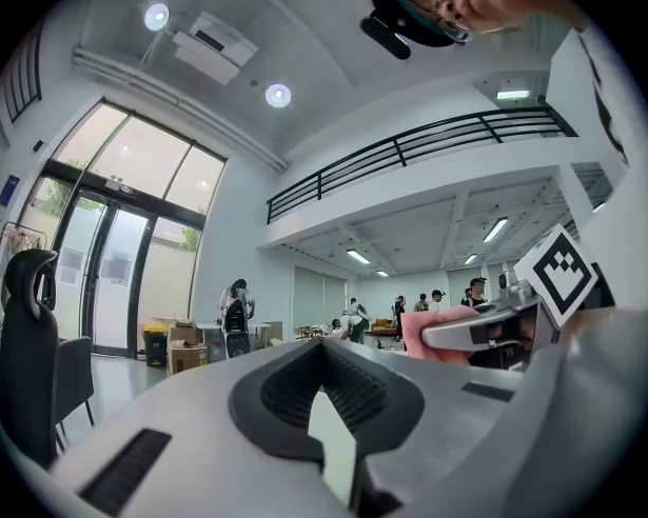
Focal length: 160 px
I want to know how far the point at <207, 135> is from the camera.
Answer:
2.58 m
Using depth, how far is the point at <396, 232> from the point at <207, 135>?
Answer:
4.85 m
Estimate the distance between the camera and the point at <311, 219>.
Answer:
2.70 m
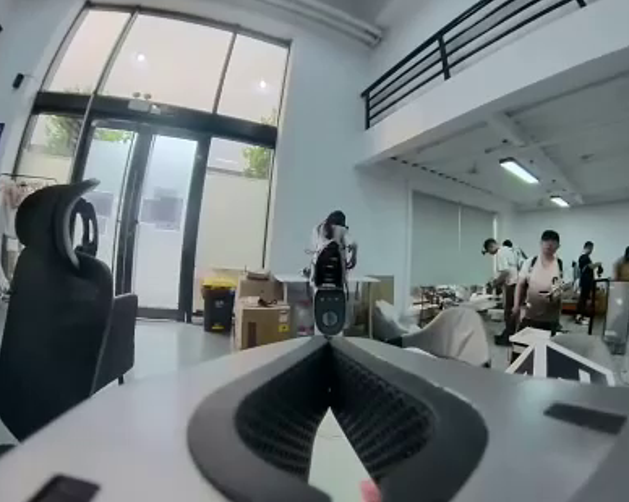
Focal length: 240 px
I want to know how far the point at <183, 165> is from the camera.
Answer:
2.87 m
Using depth, how far is the point at <274, 7> from the point at <222, 353>?
Answer:
4.84 m
Estimate the distance between the camera and the point at <274, 7>.
Answer:
2.73 m
